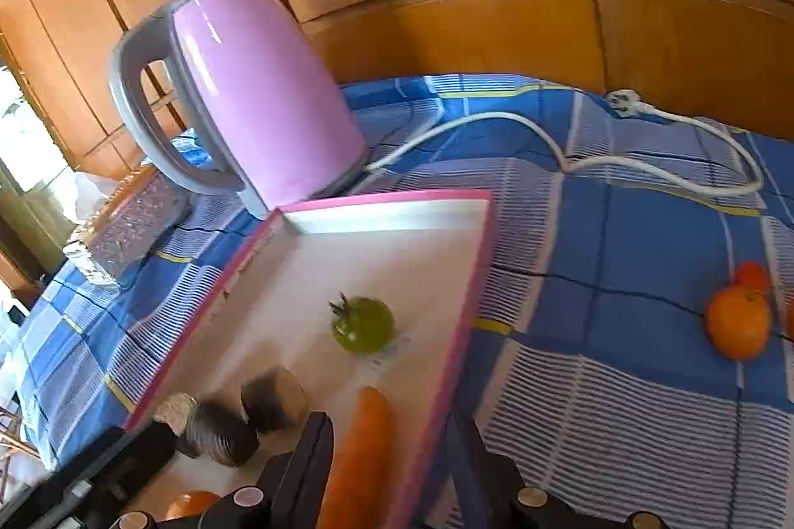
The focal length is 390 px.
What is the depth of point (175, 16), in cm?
21.1
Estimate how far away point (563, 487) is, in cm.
14.5
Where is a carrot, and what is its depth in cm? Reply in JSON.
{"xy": [353, 509], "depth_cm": 14.0}
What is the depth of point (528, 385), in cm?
18.2
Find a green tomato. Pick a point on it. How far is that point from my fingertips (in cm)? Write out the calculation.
Where the fingertips would meet: at (391, 424), depth ~ 12.9 cm
Green tomato: at (364, 322), depth ~ 20.3 cm
Ahead = object depth - fingertip depth = 20.3 - 12.9 = 7.4 cm
Right of the fingertips ~ -1.4 cm
Down from the fingertips ~ -3.3 cm
Distance = sqrt(ahead**2 + right**2 + down**2) = sqrt(7.4**2 + (-1.4)**2 + (-3.3)**2) = 8.2 cm
